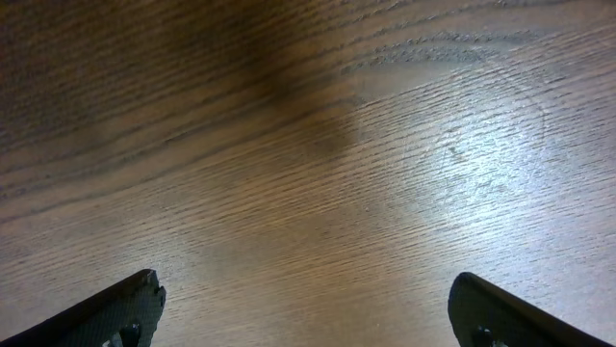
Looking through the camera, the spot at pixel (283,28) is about 10.5 centimetres away.
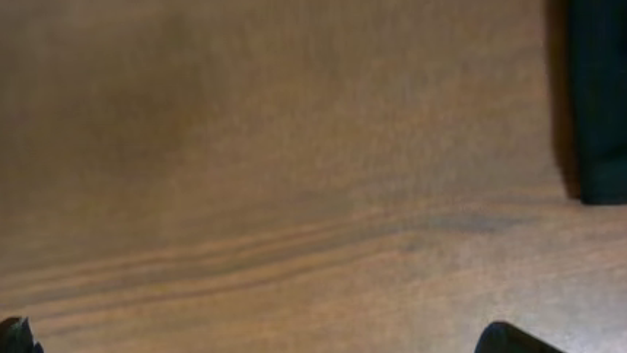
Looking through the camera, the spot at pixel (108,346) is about 25.8 centimetres away.
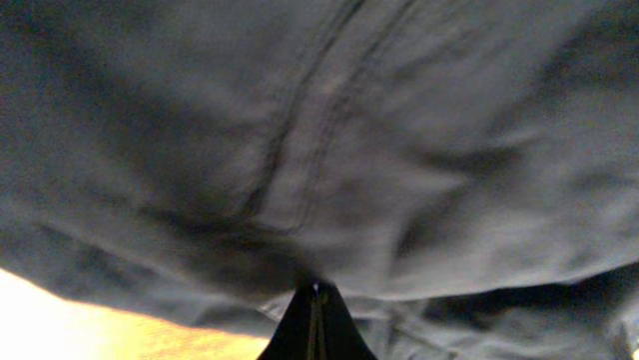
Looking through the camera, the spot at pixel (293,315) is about 7.1 centimetres away.
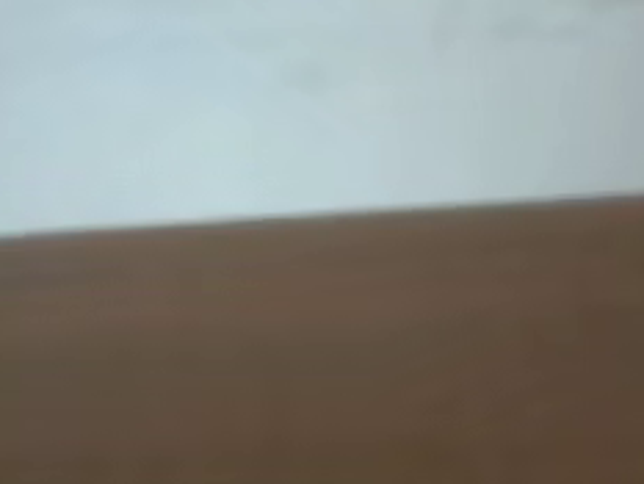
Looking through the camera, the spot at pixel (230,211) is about 65.1 centimetres away.
